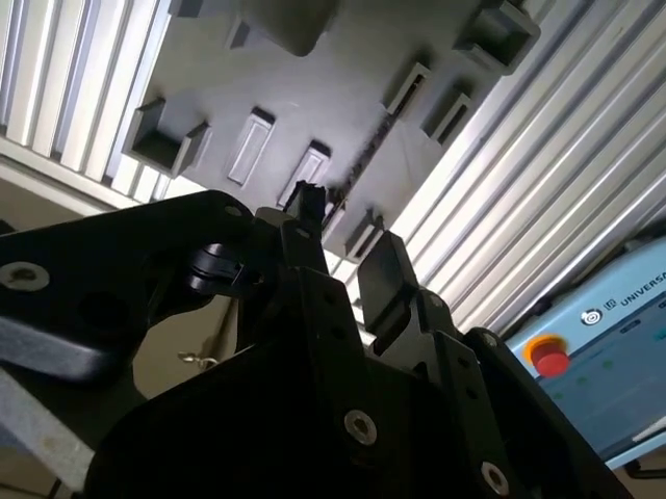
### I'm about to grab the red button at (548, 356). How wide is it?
It's about 27 mm across.

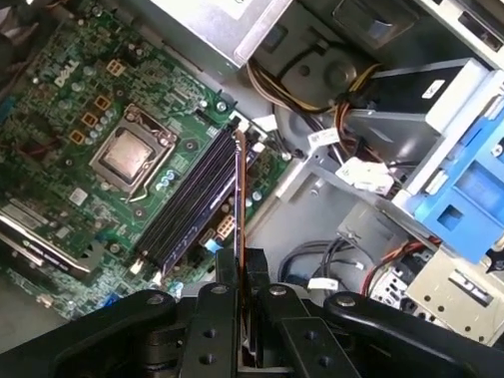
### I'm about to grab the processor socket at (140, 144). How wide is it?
It's about 49 mm across.

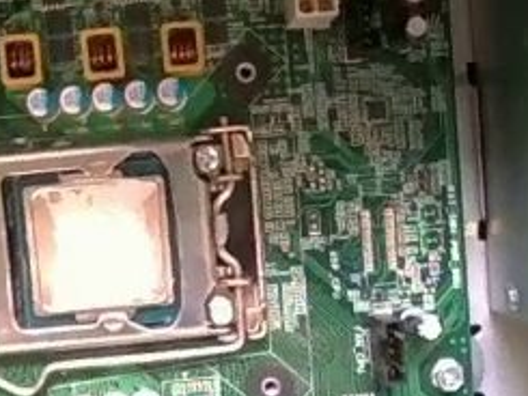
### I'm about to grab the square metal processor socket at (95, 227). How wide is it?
It's about 32 mm across.

